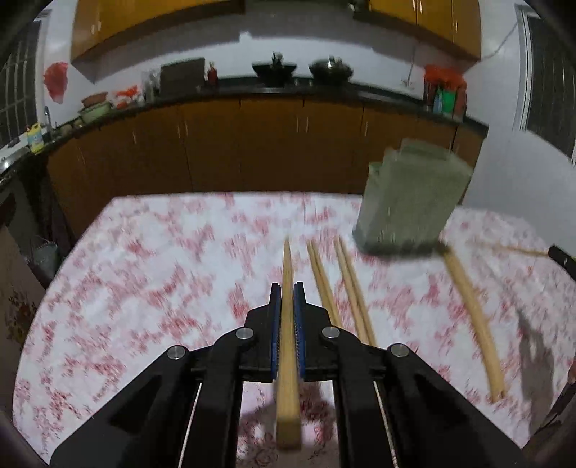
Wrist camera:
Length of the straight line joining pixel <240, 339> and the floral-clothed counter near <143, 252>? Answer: 27.0 cm
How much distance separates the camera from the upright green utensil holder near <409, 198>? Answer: 22.7 cm
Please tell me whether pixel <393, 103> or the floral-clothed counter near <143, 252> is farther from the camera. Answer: Pixel <393, 103>
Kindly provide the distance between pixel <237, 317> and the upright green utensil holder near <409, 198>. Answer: 23.0 cm
